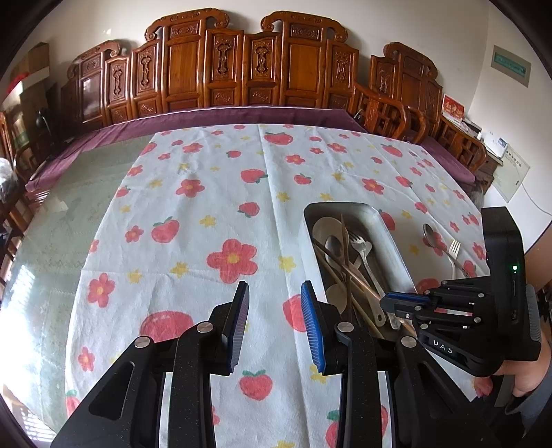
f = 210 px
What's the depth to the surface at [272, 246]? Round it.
Around 0.30 meters.

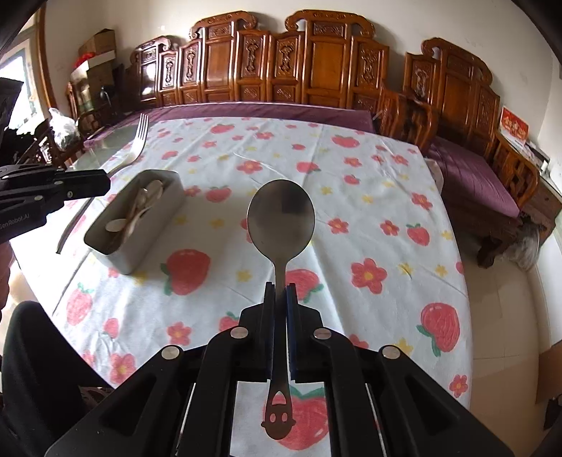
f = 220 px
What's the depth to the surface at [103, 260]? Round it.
Around 0.27 meters.

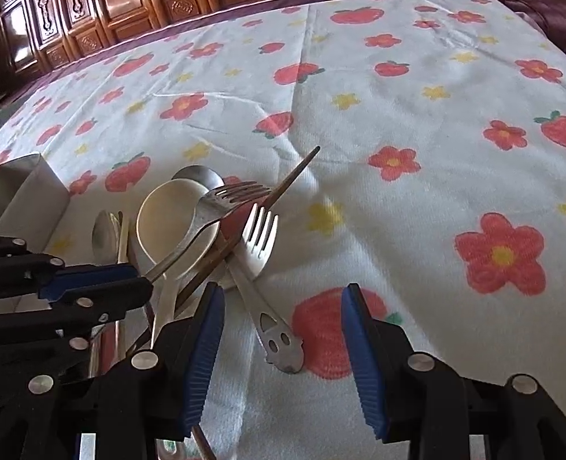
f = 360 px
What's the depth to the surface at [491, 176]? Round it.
Around 0.20 meters.

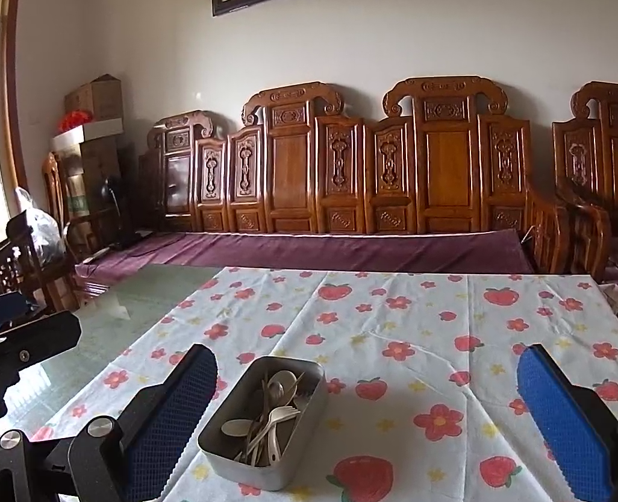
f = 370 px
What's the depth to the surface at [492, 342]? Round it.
Around 0.59 meters.

